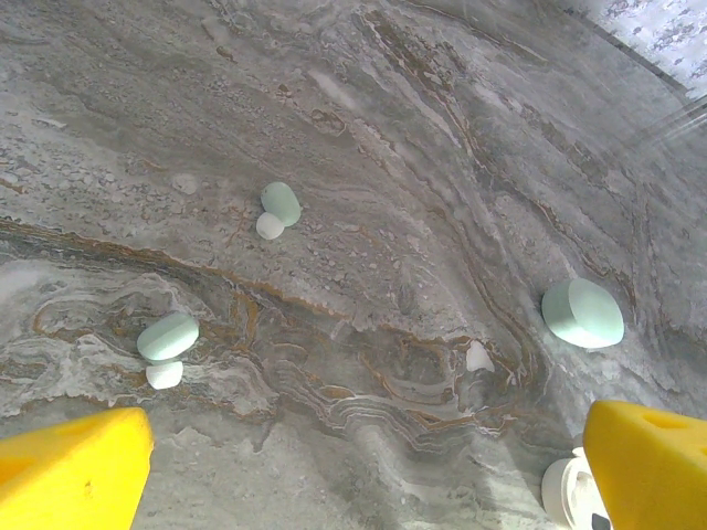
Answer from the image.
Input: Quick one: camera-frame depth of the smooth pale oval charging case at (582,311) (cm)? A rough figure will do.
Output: I'd estimate 27 cm.
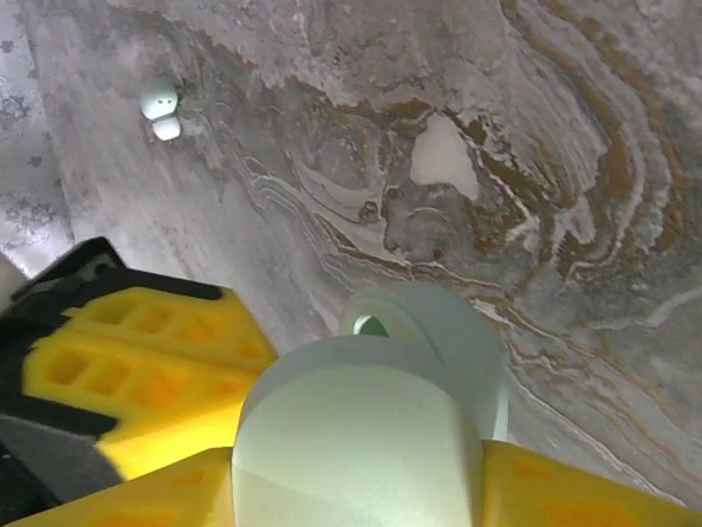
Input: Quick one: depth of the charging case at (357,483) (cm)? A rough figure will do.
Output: I'd estimate 8 cm.
